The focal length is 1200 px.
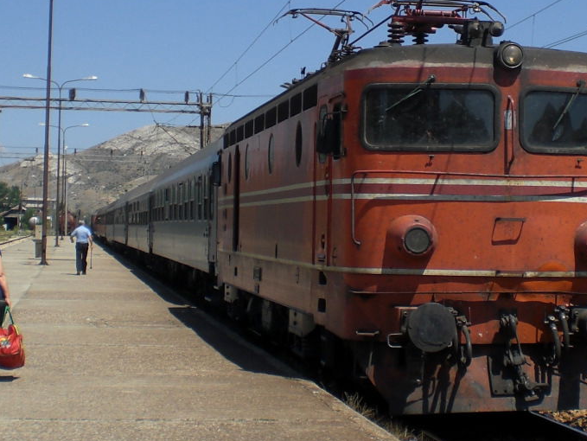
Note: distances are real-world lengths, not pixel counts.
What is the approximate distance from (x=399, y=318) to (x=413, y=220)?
0.78 metres

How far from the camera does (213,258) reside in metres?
19.2

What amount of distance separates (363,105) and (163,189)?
20444 mm

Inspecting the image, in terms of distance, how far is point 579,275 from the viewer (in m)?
9.64

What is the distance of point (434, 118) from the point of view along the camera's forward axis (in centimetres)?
966

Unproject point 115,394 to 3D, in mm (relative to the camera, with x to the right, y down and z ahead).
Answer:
(-1566, 1535, 10699)

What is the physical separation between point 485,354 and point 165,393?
3.02 m

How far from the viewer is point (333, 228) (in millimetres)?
10088

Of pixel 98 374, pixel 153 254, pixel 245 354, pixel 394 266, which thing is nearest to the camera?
pixel 394 266

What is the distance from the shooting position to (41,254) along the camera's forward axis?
42396mm

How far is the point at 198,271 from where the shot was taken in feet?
76.6

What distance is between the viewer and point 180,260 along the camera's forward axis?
81.9 feet

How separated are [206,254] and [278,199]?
7.53 m

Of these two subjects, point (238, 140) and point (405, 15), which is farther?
point (238, 140)

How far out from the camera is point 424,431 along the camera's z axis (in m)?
10.1

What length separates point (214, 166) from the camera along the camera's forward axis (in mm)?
18640

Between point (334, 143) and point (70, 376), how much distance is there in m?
3.93

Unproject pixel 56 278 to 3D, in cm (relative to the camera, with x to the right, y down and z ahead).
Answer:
(-617, 149, 3165)

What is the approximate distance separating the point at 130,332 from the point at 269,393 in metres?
6.04

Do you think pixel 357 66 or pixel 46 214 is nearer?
pixel 357 66

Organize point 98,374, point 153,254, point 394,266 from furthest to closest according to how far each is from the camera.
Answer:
point 153,254, point 98,374, point 394,266

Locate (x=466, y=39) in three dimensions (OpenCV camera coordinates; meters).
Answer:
(1.53, -1.61, 10.50)

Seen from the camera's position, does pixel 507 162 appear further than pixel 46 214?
No
